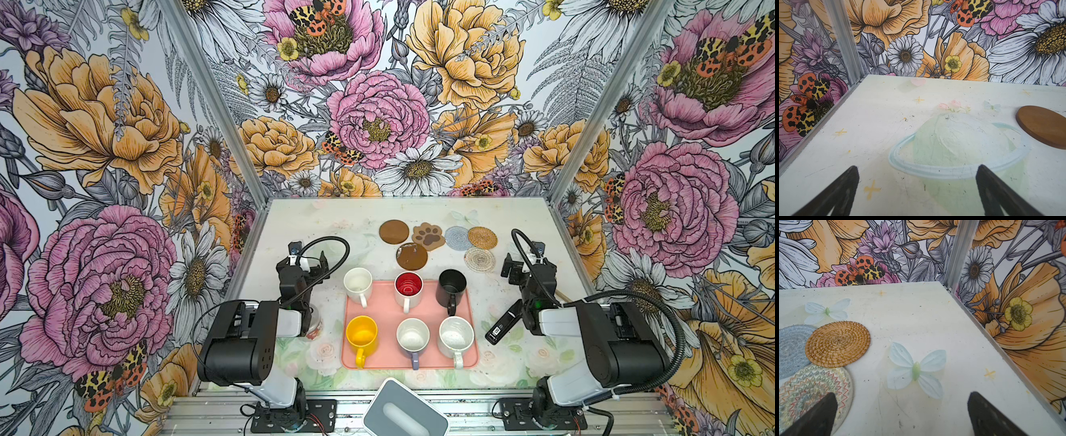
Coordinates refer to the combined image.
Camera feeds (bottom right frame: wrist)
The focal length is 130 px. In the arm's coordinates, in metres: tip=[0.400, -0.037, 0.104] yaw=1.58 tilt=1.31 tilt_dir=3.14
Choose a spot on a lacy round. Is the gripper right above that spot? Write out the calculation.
Lacy round: at (808, 395)
Spot straight below the gripper: (897, 434)
Error right in the image ~ -0.125 m
Error up in the image ~ 0.041 m
Image right, in the arm's axes = (cos(yaw), sin(yaw)) = (cos(1.58), sin(1.58)) = (-0.009, 1.000)
Image up, in the arm's axes = (-sin(yaw), cos(yaw)) = (-1.000, -0.009)
Move = error right * image right + error up * image up = -0.125 * (-0.009, 1.000) + 0.041 * (-1.000, -0.009) = (-0.040, -0.125) m
New position = tip + move = (0.400, -0.037) + (-0.040, -0.125) = (0.360, -0.162) m
Length of the move = sqrt((-0.040)**2 + (-0.125)**2) = 0.131 m
Lined up (within 0.02 m)? 0.131 >= 0.02, so no
